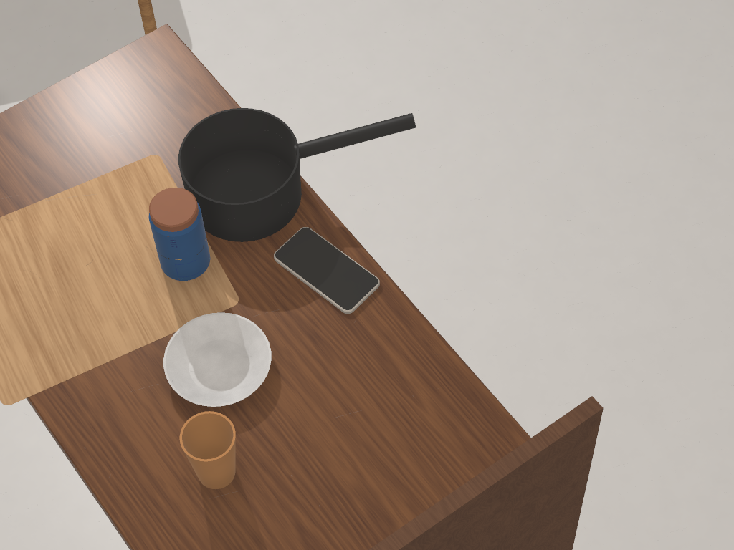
Question: What's the camera's distance to the jar located at (179, 234)?
Answer: 207 cm

Question: Please tell me the depth of the cup located at (209, 444) as seen from the camera.
Answer: 200 cm

Question: How far apart are point (720, 51) and the phone located at (327, 270) in real space, point to point?
Answer: 165 cm

Question: Find the distance between the phone located at (327, 270) and the camera.
Answer: 217 cm

Question: How far does the camera sit from the pot located at (256, 168)?
Answer: 227 cm

Question: Identify whichever of point (324, 160) and point (348, 268) lies farther from the camera.
Answer: point (324, 160)

Question: Report the point-to-point distance between point (241, 447) and point (74, 178).
Answer: 52 cm

Question: Does point (241, 447) lie farther from the camera than point (720, 51)?
Answer: no

